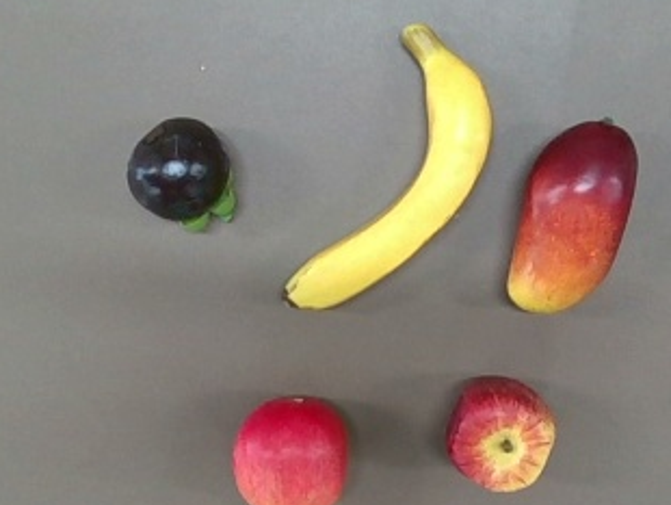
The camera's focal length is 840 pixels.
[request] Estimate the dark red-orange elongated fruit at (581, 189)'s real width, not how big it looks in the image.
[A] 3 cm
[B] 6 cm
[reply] [B] 6 cm
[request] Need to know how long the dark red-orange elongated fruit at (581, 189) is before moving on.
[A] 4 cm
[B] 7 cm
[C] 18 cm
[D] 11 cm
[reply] [D] 11 cm
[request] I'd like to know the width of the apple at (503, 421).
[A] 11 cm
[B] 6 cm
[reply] [B] 6 cm
